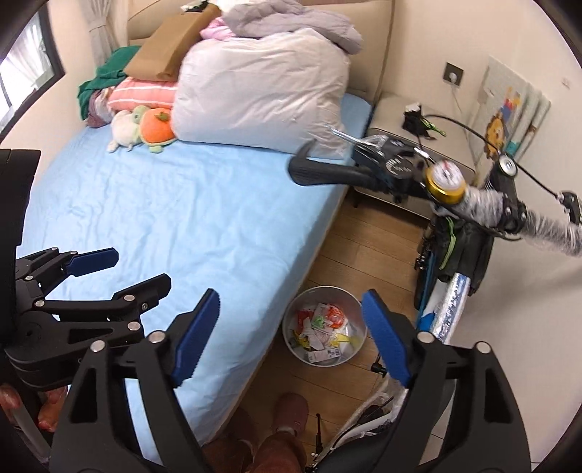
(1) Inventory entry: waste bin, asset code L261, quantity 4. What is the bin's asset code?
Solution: L261
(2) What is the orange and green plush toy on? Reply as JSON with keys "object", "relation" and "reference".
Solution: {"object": "orange and green plush toy", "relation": "on", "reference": "bed"}
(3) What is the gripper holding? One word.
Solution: Nothing
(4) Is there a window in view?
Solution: Yes, at the upper left.
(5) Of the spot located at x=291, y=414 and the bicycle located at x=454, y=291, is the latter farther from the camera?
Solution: no
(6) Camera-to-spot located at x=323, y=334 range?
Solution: approx. 29.7 inches
